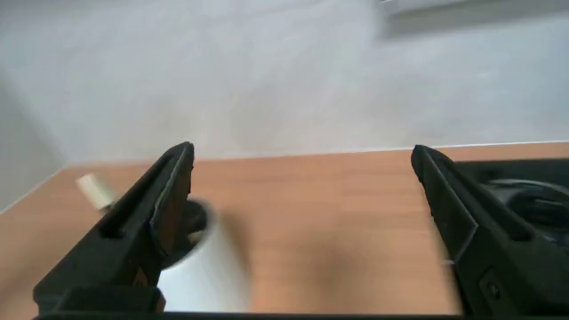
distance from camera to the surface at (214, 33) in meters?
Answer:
0.741 m
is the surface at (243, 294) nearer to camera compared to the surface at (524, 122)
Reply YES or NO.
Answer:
YES
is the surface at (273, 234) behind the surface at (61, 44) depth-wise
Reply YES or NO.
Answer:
NO
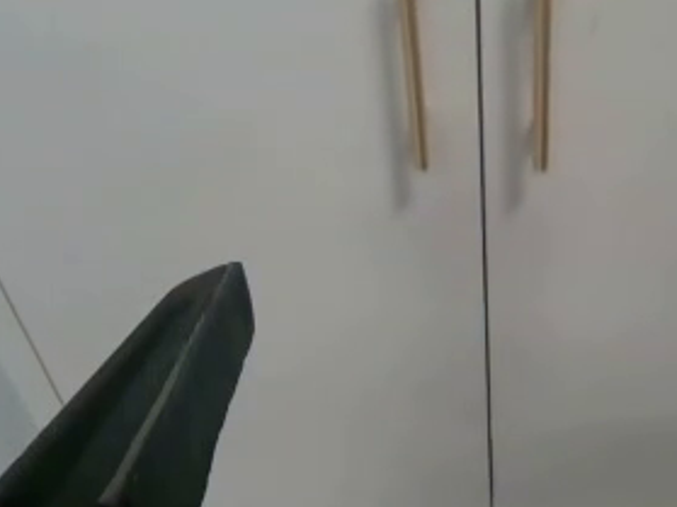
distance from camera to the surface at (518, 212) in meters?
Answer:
0.599 m
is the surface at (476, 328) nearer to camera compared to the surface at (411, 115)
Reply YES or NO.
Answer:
NO
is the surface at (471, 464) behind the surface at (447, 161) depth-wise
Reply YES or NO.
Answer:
YES
